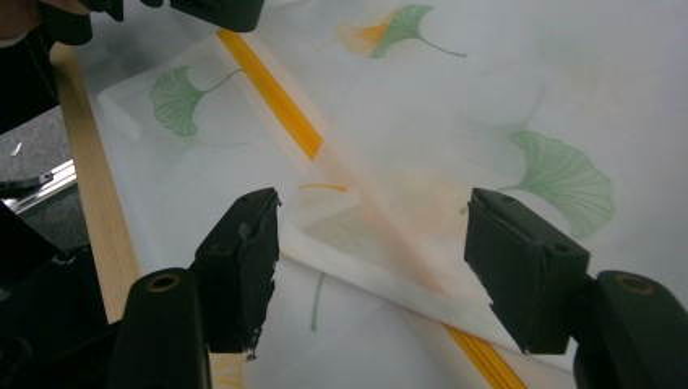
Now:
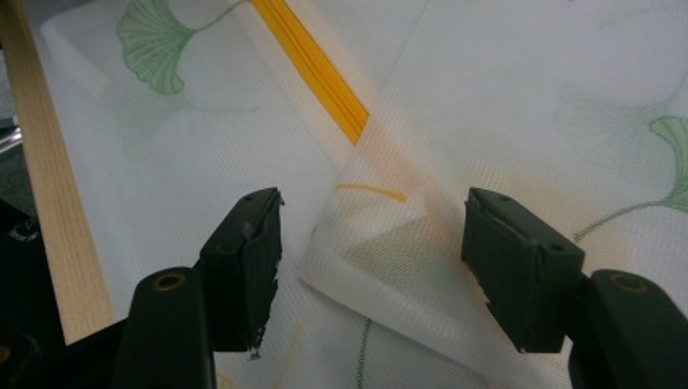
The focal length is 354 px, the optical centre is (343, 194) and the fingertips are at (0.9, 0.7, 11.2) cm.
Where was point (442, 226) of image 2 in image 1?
[372, 211]
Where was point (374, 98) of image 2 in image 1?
[325, 128]
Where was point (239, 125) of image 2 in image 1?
[235, 154]
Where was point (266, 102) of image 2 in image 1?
[254, 137]
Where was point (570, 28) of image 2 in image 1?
[462, 76]
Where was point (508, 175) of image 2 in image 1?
[419, 174]
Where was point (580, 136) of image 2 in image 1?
[466, 147]
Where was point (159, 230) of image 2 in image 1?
[178, 231]
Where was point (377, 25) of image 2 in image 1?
[329, 80]
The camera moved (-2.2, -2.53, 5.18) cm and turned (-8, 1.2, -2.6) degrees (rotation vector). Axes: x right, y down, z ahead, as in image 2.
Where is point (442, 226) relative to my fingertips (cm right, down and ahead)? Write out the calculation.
In image 1: (372, 211)
Lens distortion: small
With the camera's turn undone = (372, 211) rotated by (8, -1.2, 2.6) degrees = (365, 163)
Parallax in x = 365 - 442 = -77 px
Pixels from centre = 365 - 343 = 22 px
Depth = (focal length * move right - pixels from centre * move ahead) / parallax = (354 * (-2.2) - 22 * 5.18) / (-77) = (-778.8 - 113.96) / (-77) = -892.76 / (-77) = 11.6 cm
Right of the camera = (x - centre x) * depth / focal length = (442 - 343) * 11.6 / 354 = 3.2 cm
Down from the camera = (y - centre y) * depth / focal length = (226 - 194) * 11.6 / 354 = 1.0 cm
From the fingertips = (right, down, depth) - fingertips = (3.2, 1.0, 11.6) - (0.9, 0.7, 11.2) = (2.3, 0.3, 0.4) cm
Between the fingers? maybe
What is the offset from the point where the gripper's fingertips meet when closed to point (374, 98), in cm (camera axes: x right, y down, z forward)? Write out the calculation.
In image 1: (325, 128)
Lens distortion: small
With the camera's turn undone = (325, 128) rotated by (8, -1.2, 2.6) degrees = (321, 74)
Parallax in x = 321 - 374 = -53 px
Pixels from centre = 321 - 343 = -22 px
Depth = (focal length * move right - pixels from centre * move ahead) / parallax = (354 * (-2.2) - (-22) * 5.18) / (-53) = (-778.8 - (-113.96)) / (-53) = -664.84 / (-53) = 12.5 cm
Right of the camera = (x - centre x) * depth / focal length = (374 - 343) * 12.5 / 354 = 1.1 cm
Down from the camera = (y - centre y) * depth / focal length = (98 - 194) * 12.5 / 354 = -3.4 cm
From the fingertips = (right, down, depth) - fingertips = (1.1, -3.4, 12.5) - (0.9, 0.7, 11.2) = (0.2, -4.1, 1.3) cm
Between the fingers? no
